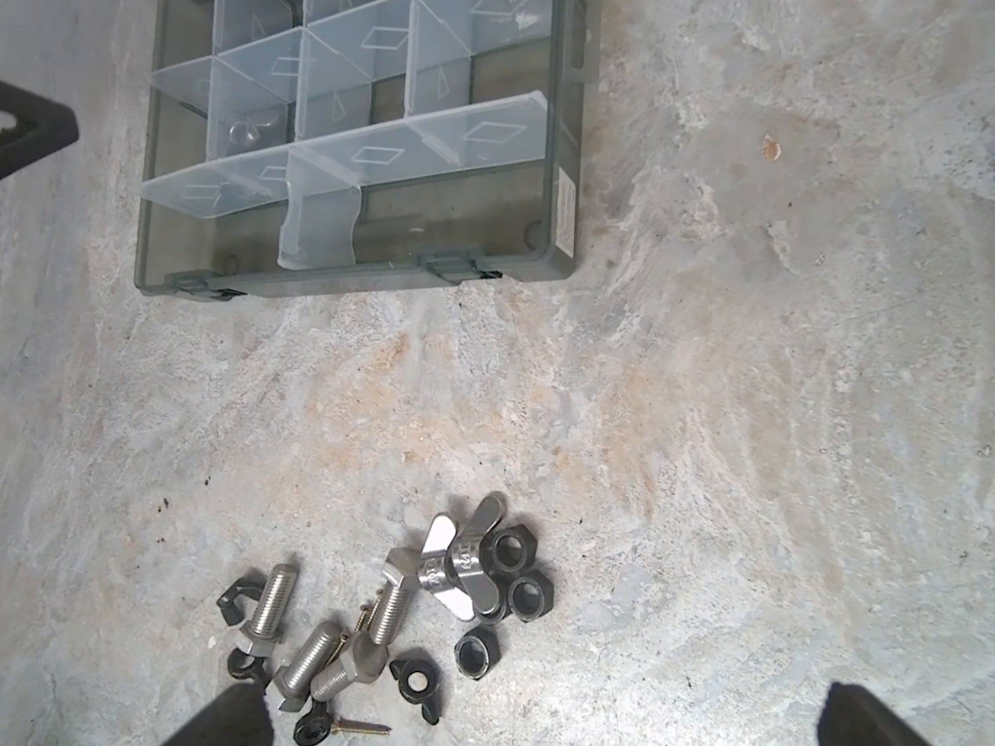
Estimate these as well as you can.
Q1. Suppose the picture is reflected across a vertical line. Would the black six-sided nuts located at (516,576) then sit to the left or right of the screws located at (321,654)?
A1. left

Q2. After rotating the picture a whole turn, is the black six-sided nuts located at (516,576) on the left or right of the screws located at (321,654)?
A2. right

